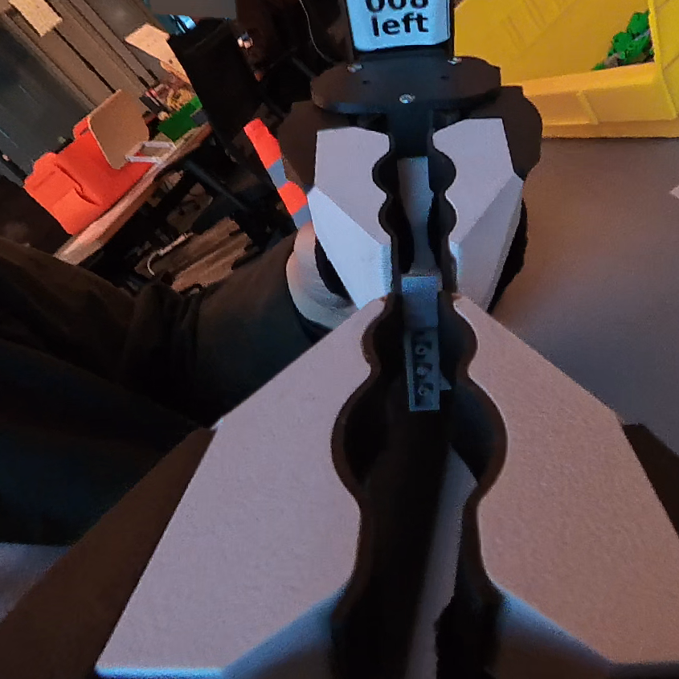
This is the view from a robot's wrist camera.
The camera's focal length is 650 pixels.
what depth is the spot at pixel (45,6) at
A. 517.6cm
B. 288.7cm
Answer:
A
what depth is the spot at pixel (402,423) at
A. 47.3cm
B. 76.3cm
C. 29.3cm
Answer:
C
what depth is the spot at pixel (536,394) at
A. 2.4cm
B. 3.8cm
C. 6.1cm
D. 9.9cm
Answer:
D
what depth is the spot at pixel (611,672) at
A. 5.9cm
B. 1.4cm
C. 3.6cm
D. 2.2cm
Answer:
A
